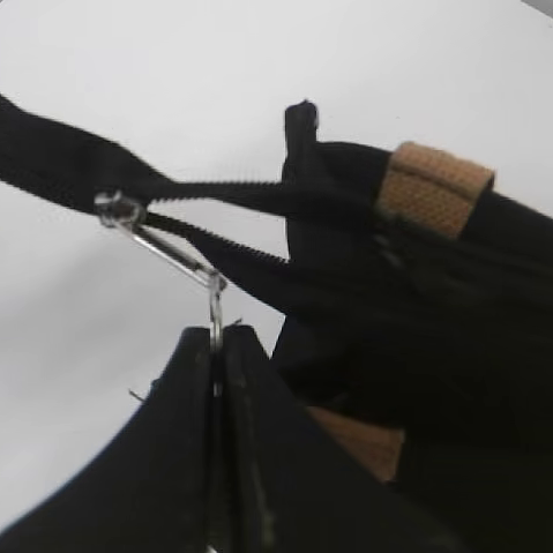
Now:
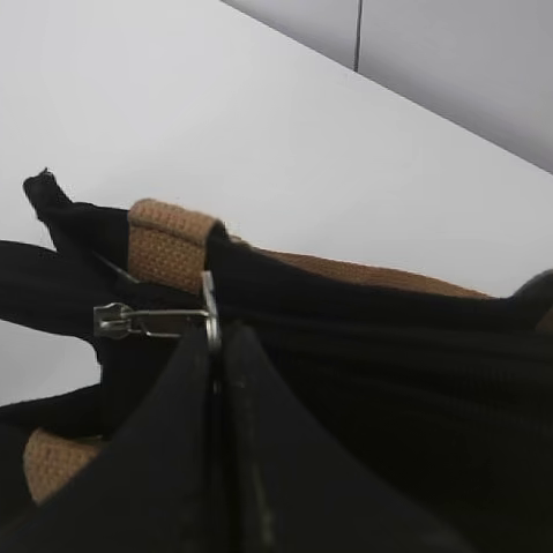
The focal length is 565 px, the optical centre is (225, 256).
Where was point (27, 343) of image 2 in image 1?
[183, 287]
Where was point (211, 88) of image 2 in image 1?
[388, 30]
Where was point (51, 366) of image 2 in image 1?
[208, 313]
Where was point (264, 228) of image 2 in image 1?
hidden
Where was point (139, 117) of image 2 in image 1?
[305, 58]
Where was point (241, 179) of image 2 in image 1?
[421, 134]
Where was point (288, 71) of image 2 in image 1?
[480, 15]
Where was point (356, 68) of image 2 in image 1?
out of view
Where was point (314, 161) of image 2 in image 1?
[510, 119]
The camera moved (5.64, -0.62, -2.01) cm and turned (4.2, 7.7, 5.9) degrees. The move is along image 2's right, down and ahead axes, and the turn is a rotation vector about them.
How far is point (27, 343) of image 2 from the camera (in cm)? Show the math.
Match in image 1: (183, 287)
Lens distortion: small
With the camera's turn undone = (183, 287) rotated by (-4.2, -7.7, -5.9) degrees = (111, 338)
Shift in x = 111 - 27 = 84 px
Pixels from centre = 111 - 225 = -114 px
Depth = (focal length × move right - pixels from centre × move ahead) / shift = (565 × 5.64 - (-114) × (-2.01)) / 84 = (3186.6 - 229.14) / 84 = 2957.46 / 84 = 35.2 cm
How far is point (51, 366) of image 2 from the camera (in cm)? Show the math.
Match in image 1: (208, 313)
Lens distortion: small
With the camera's turn undone = (208, 313) rotated by (-4.2, -7.7, -5.9) degrees = (139, 362)
Shift in x = 139 - 51 = 88 px
Pixels from centre = 139 - 225 = -86 px
Depth = (focal length × move right - pixels from centre × move ahead) / shift = (565 × 5.64 - (-86) × (-2.01)) / 88 = (3186.6 - 172.86) / 88 = 3013.74 / 88 = 34.2 cm
